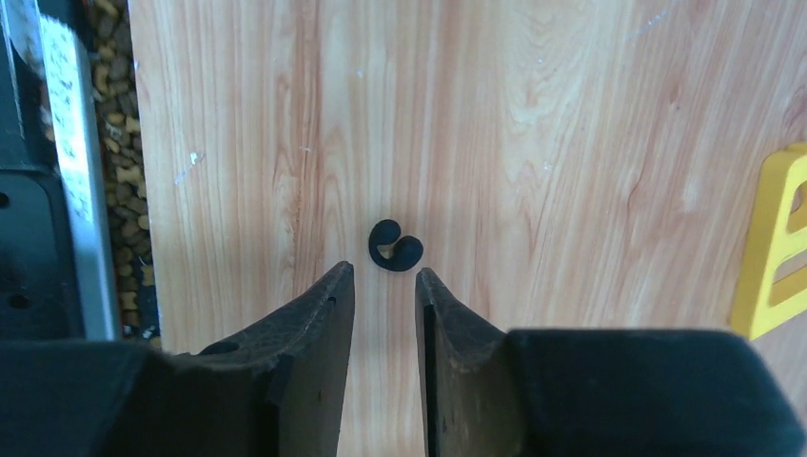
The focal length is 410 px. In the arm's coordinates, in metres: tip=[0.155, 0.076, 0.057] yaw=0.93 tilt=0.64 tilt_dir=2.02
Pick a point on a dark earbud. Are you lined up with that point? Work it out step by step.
Dark earbud: at (407, 249)
Where the gripper would land, going straight down: (353, 233)
Gap right in the picture ≈ 0.025 m
Gap up in the picture ≈ -0.010 m
Picture right, in the arm's axes = (cos(yaw), sin(yaw)) = (cos(0.93), sin(0.93)) = (0.598, 0.802)
Picture up, in the arm's axes = (-sin(yaw), cos(yaw)) = (-0.802, 0.598)
Move = gap right × picture right + gap up × picture up = 0.025 × (0.598, 0.802) + (-0.010) × (-0.802, 0.598) = (0.023, 0.014) m
Goal = tip + move = (0.155, 0.076) + (0.023, 0.014) = (0.178, 0.090) m
Length of the move = √(0.023² + 0.014²) = 0.027 m
Lined up (within 0.02 m)? 0.027 ≥ 0.02, so no
